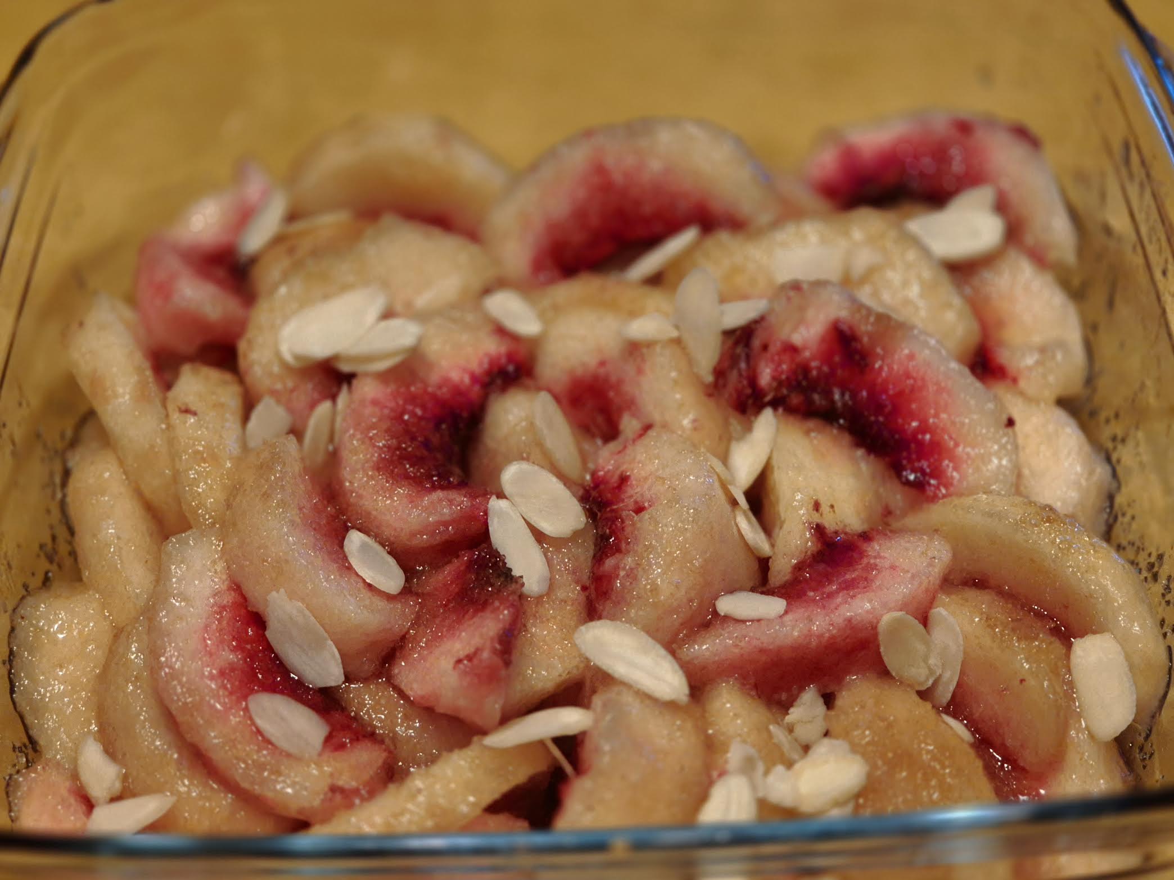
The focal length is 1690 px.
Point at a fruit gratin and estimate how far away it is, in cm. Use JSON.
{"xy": [592, 499], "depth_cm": 27.8}
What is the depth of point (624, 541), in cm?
26.7
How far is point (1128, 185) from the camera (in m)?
0.327
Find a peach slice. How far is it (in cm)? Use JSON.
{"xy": [872, 285], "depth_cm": 30.9}
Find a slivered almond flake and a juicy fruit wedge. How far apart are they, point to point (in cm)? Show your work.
Slivered almond flake: pixel (633, 658), depth ≈ 25.7 cm
Juicy fruit wedge: pixel (874, 390), depth ≈ 29.0 cm
Offset in the image plane ≈ 5.9 cm
Depth offset = 29.0 - 25.7 = 3.3 cm
Total distance = √(offset in the image plane² + depth offset²) = √(5.9² + 3.3²) = 6.8 cm
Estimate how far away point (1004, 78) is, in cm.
38.8
